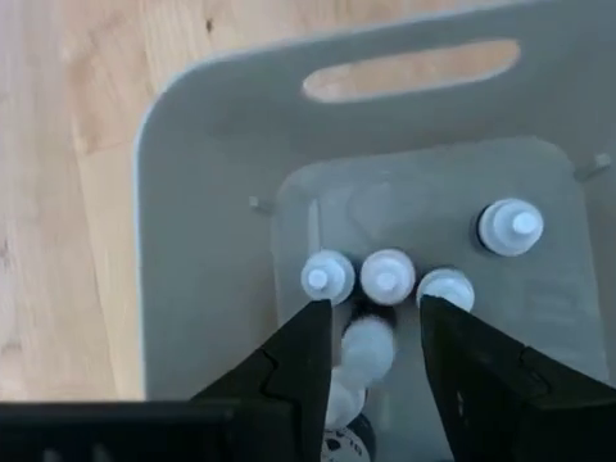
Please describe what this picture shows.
A black gripper is positioned over a grey plastic bin holding several small bottles with white caps, which rests on a light wooden surface.

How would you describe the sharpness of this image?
Somewhat soft and blurry

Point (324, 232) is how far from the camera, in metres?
0.173

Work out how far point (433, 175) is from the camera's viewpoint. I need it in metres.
0.165

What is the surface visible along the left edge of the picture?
A light wooden surface

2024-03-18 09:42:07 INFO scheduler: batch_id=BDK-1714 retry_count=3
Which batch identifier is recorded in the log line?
The recorded batch identifier is BDK-1714.

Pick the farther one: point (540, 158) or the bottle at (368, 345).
point (540, 158)

